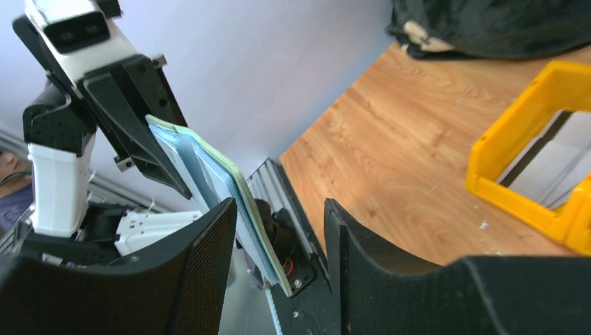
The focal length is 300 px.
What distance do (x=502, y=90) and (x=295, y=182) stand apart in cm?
43.9

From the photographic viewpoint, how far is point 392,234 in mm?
475

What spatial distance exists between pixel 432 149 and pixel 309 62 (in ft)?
1.243

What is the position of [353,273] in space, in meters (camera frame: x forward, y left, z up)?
(0.077, -0.016, -0.028)

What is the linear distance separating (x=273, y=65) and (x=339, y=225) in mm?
669

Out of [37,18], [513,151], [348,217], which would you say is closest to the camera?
[348,217]

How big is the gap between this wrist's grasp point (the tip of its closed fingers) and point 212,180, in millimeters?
58

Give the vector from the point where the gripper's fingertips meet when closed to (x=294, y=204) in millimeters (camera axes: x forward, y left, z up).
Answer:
(530, -10, -67)

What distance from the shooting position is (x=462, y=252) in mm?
394

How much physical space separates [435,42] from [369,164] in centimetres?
24.6

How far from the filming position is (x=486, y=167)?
0.387 m

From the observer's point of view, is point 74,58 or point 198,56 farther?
point 198,56

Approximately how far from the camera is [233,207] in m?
0.135

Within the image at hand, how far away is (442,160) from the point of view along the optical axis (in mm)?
483

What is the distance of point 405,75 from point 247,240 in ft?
1.920

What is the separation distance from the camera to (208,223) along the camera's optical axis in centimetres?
10.6

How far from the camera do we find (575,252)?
0.319 m

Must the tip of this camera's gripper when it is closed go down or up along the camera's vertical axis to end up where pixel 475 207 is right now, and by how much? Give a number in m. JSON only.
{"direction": "down", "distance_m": 0.038}

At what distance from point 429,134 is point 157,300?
0.544m

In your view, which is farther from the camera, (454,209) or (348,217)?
(454,209)

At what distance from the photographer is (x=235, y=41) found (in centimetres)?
66.4

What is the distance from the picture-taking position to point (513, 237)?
36.3 centimetres

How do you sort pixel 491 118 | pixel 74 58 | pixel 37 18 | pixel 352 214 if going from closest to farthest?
pixel 37 18
pixel 74 58
pixel 491 118
pixel 352 214

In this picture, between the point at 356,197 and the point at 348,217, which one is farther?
the point at 356,197

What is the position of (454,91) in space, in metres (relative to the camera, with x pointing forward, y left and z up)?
(0.536, -0.291, 0.134)

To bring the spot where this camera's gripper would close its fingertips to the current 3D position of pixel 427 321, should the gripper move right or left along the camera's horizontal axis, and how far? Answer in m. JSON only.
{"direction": "right", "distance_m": 0.026}

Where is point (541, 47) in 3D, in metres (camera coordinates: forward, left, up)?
(0.431, -0.362, 0.171)
